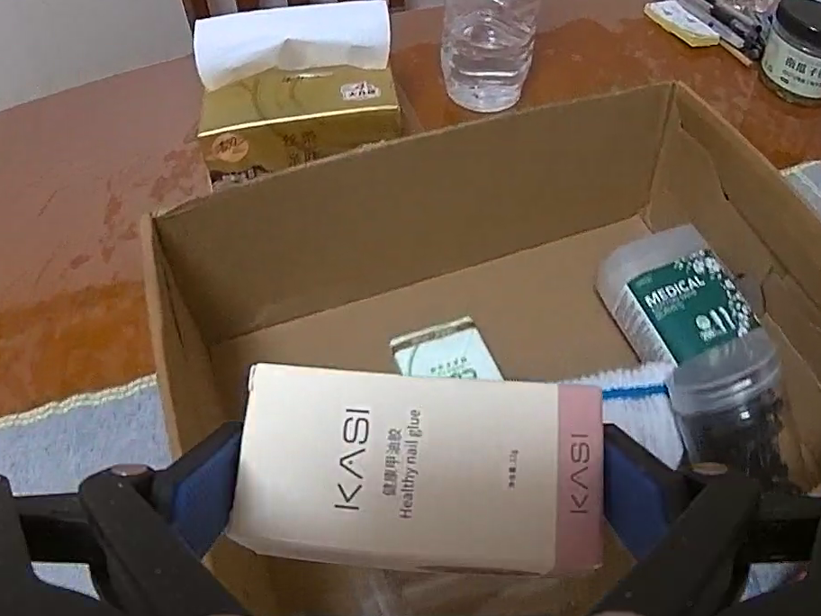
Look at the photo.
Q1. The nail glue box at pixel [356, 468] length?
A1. Roughly 7.3 cm.

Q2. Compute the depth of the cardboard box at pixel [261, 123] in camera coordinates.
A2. Roughly 41.1 cm.

